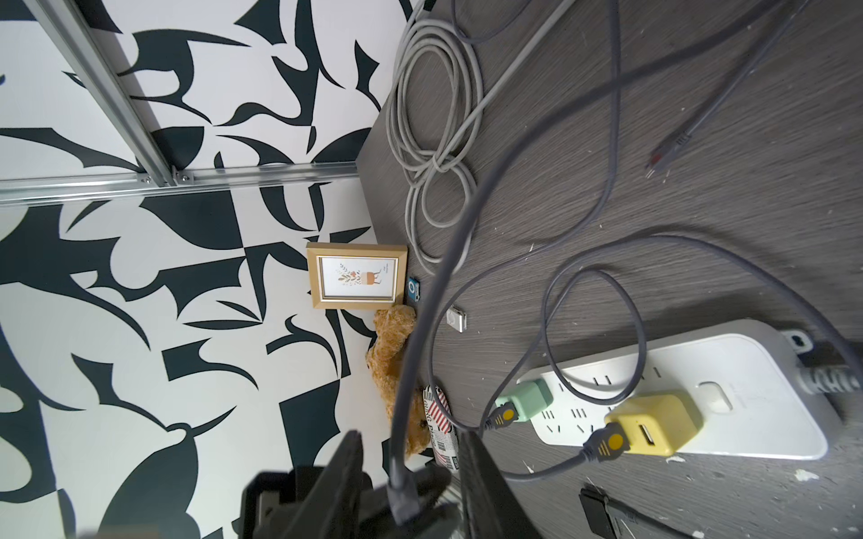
Q1. Starting from the centre of the picture, which direction leads toward the yellow charger, left or right?
A1. Right

Q2. Is the power strip lost if only the left half of the frame is kept?
A2. Yes

Q3. Would turning the camera to the left make the yellow charger drift toward the edge of the frame?
A3. Yes

Q4. Which image half, left or right, should the arm drop a lid in so it shares a side with the power strip?
A4. Right

